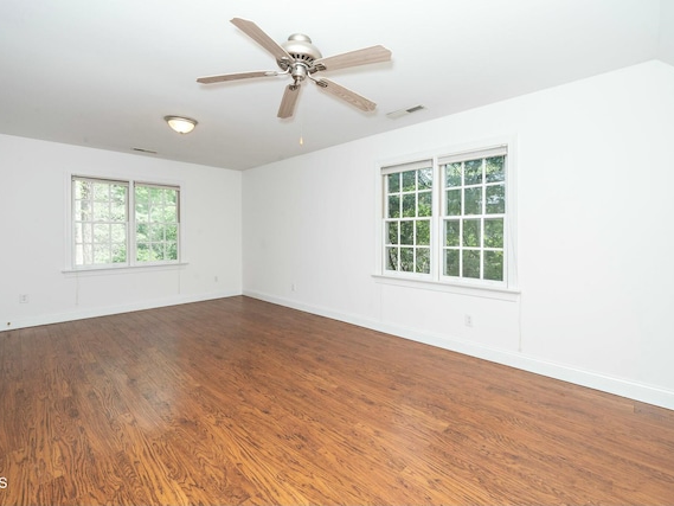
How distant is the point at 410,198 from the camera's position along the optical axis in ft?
13.6

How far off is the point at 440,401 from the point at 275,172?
4.85m

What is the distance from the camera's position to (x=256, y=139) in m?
4.62

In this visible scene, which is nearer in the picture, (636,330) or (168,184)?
(636,330)

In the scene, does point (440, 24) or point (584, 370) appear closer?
point (440, 24)

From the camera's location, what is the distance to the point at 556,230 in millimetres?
2933

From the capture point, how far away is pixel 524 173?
3117mm

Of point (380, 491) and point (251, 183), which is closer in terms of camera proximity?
point (380, 491)

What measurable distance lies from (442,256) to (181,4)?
3.21 metres

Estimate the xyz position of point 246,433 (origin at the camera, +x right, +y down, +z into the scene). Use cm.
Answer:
(-58, 117, 216)

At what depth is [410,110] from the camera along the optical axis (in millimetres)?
3544

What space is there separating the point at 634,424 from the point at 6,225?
708 centimetres

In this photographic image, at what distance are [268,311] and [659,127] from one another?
17.0 feet

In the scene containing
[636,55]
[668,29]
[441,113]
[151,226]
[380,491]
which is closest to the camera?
[380,491]

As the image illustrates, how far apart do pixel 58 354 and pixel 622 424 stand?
16.8ft

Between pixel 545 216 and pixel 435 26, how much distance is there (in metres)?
1.92

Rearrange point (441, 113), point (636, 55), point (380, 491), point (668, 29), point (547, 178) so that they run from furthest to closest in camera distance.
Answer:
point (441, 113) → point (547, 178) → point (636, 55) → point (668, 29) → point (380, 491)

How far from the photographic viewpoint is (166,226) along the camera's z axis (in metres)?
6.11

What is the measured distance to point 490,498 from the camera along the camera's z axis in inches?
62.7

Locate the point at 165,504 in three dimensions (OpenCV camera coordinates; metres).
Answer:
(-0.81, 1.20, 1.60)

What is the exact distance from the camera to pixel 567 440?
203cm

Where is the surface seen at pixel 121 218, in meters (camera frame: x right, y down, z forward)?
(-3.58, -0.57, 5.62)

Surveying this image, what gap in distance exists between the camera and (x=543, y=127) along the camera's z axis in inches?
117
